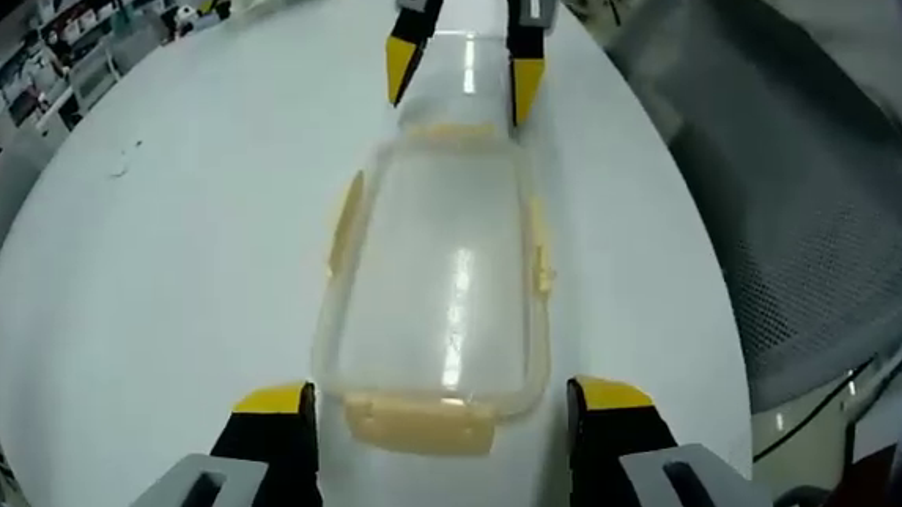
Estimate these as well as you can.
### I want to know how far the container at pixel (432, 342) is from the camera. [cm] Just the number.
15.6

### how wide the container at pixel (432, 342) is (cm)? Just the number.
11.8

